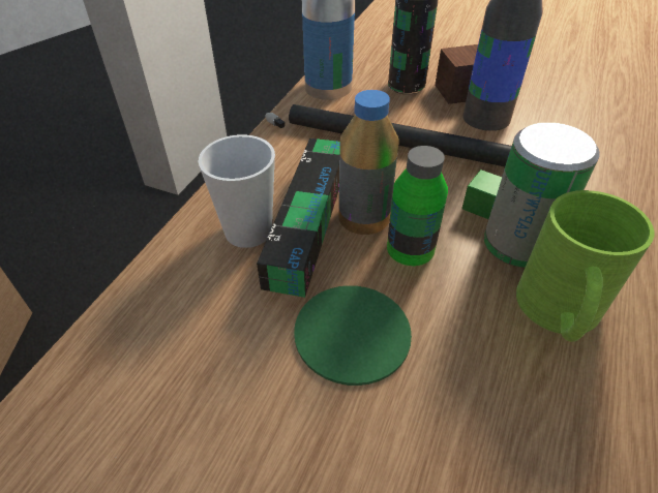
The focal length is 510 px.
- At what distance from the camera does the cup at <241, 195> appear? Answer in m.
- 0.45 m.
- Camera-to-can at <412, 36> range? Answer in m.
- 0.66 m.
- Camera distance of the bottle at <328, 28>? Answer in m.
- 0.64 m.
- Is the gap between the camera and pixel <388, 183> smaller than 0.9 m?
- Yes.
- Tell me which of pixel <448, 157> and pixel <350, 348> is more distant from the lens.
- Pixel <448, 157>.
